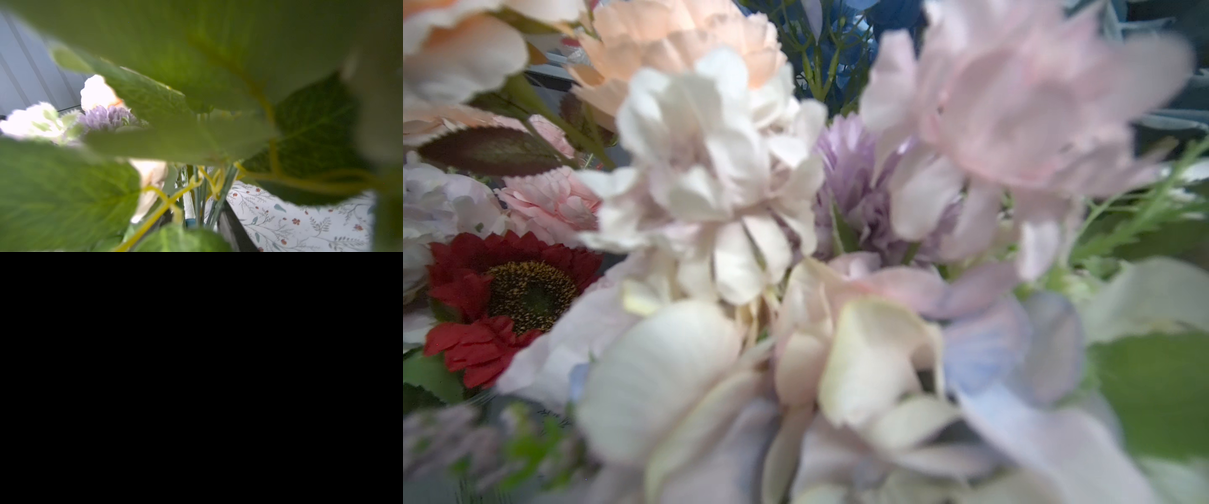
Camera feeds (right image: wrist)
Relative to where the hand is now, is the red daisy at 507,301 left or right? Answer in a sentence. The red daisy at 507,301 is positioned to the gripper's left.
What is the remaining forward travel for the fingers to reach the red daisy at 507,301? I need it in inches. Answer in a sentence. Depth-wise, along the approach, the red daisy at 507,301 lies in front of the fingers by 2.9 inches.
